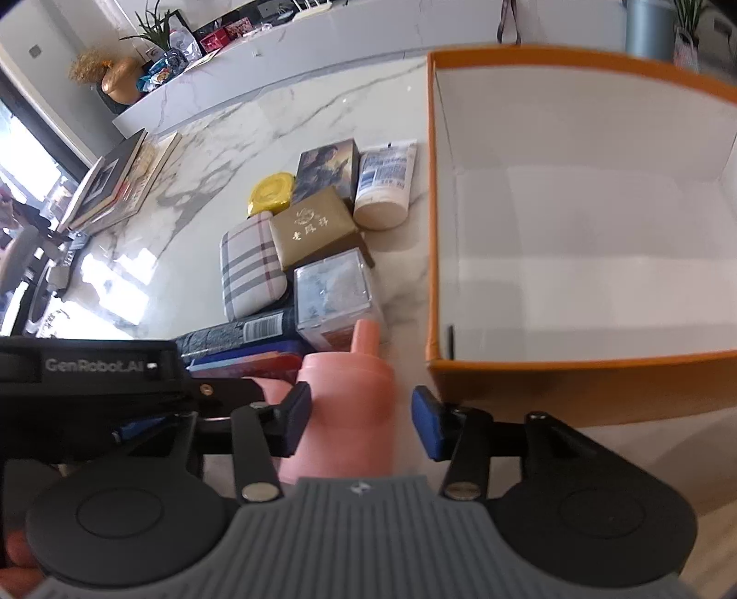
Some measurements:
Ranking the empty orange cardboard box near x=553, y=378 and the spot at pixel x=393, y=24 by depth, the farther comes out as the spot at pixel x=393, y=24.
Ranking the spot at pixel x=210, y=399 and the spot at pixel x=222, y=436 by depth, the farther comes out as the spot at pixel x=210, y=399.
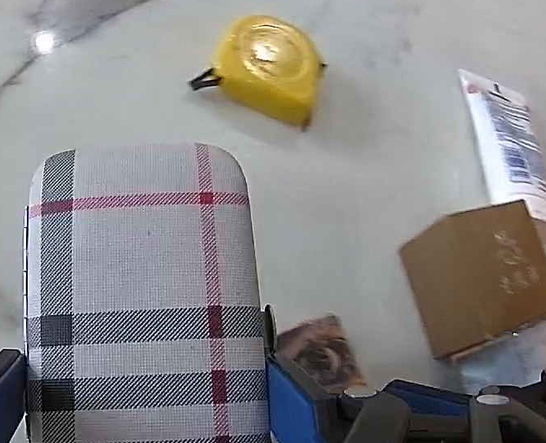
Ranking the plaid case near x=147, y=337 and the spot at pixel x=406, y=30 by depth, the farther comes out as the spot at pixel x=406, y=30.
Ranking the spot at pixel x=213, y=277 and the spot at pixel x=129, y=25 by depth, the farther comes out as the spot at pixel x=129, y=25.
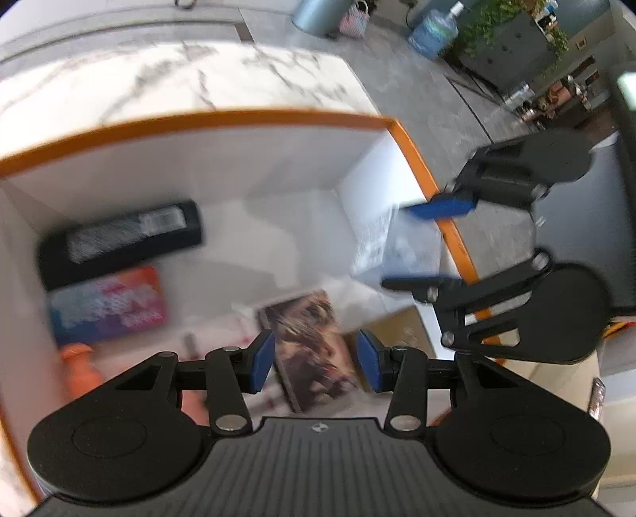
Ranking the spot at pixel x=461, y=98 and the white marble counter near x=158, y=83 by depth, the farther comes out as the spot at pixel x=461, y=98.
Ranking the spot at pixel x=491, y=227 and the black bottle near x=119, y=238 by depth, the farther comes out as the spot at pixel x=491, y=227.
